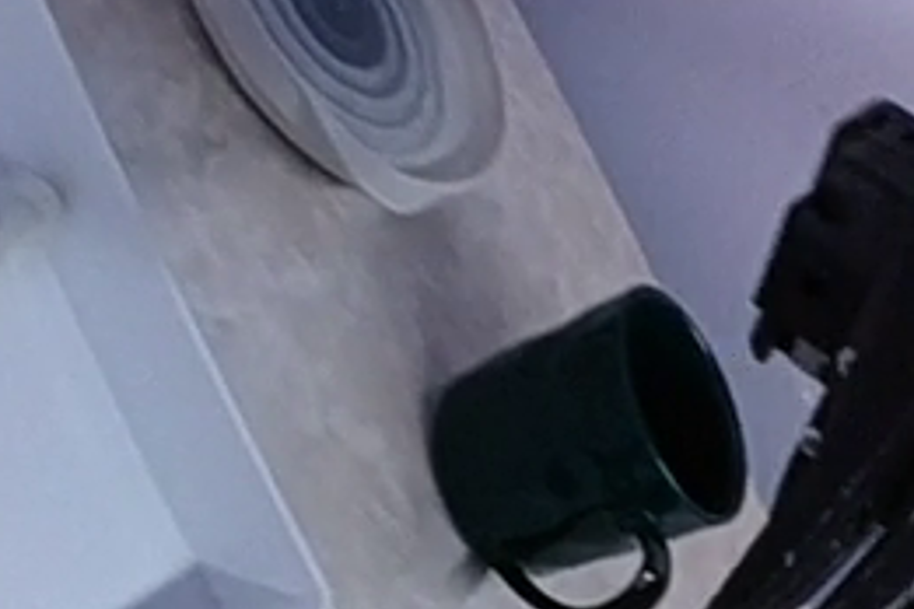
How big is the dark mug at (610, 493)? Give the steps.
Real size: about 9.8 cm
Edges: (534, 341), (661, 594)
Size in pixels = sqrt((661 - 534)^2 + (594 - 341)^2) = 283 px
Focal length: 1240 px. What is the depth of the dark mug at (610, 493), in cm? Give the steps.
Depth = focal length * real size / size in pixels = 1240 * 9.8 / 283 = 42.9 cm
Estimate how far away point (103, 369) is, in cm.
33.1
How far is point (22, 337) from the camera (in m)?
0.31
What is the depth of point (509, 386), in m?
0.43
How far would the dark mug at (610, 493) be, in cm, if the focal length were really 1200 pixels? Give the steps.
Depth = focal length * real size / size in pixels = 1200 * 9.8 / 283 = 41.6 cm
